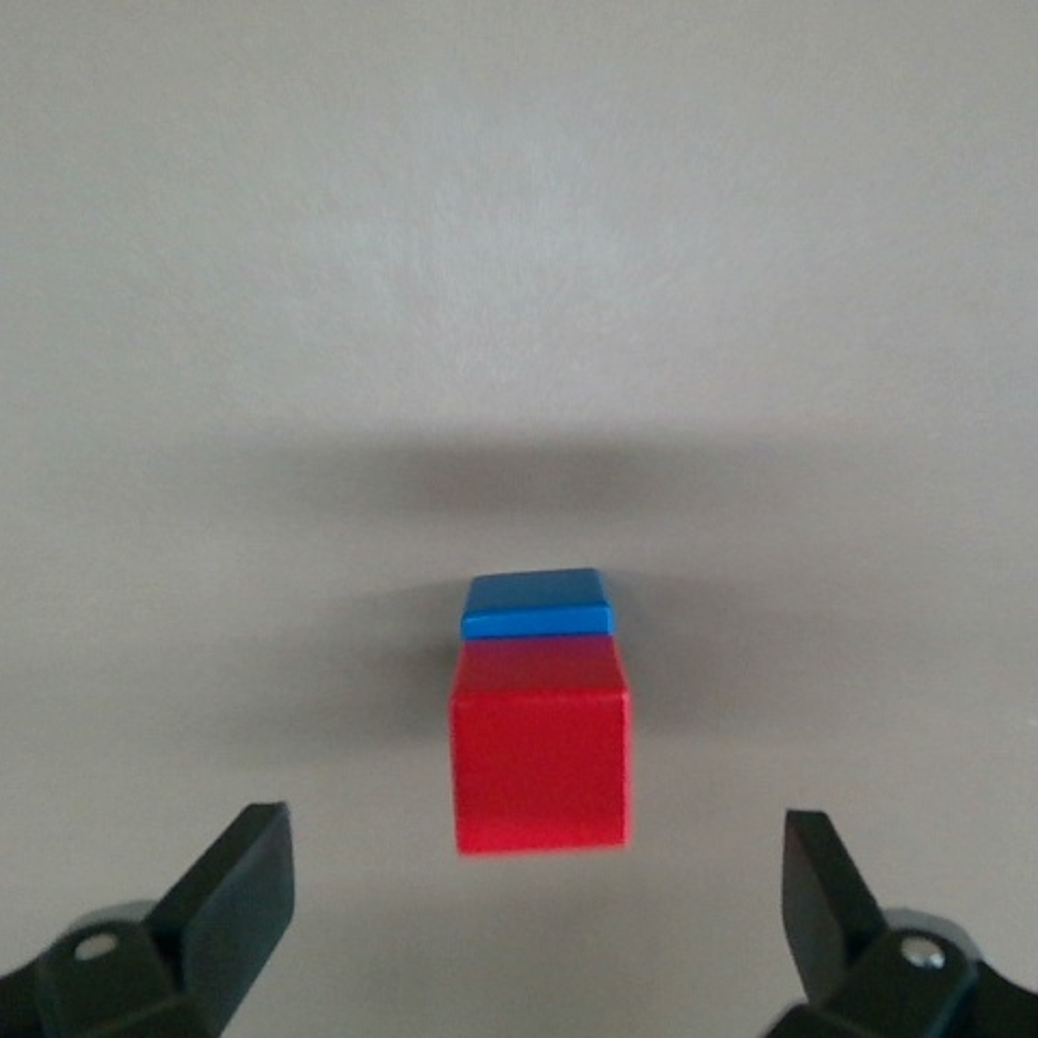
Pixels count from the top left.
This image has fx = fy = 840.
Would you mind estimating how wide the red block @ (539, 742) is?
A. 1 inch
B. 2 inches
B
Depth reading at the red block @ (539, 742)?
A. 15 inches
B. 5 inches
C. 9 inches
C
